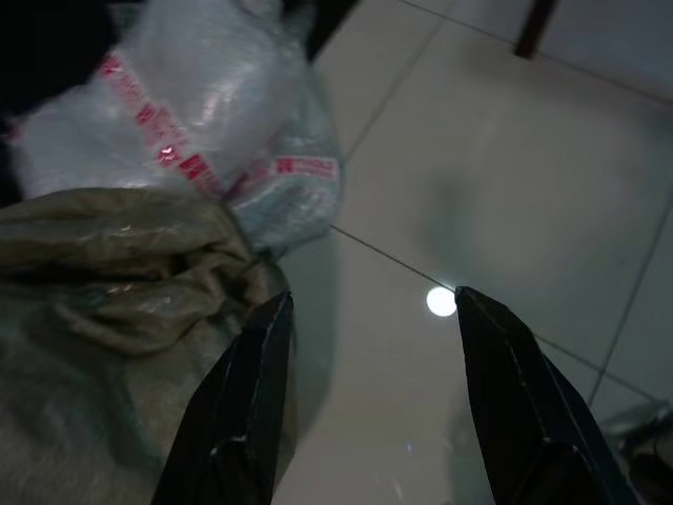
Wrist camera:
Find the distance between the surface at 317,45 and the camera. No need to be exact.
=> 91cm
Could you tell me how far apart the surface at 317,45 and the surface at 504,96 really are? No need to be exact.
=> 40cm
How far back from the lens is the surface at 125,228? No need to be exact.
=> 41cm
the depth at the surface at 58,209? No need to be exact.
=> 43cm
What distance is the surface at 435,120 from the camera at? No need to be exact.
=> 86cm
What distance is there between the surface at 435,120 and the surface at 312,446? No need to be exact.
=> 64cm
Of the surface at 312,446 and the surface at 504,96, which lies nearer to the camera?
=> The surface at 312,446
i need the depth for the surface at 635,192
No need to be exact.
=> 81cm
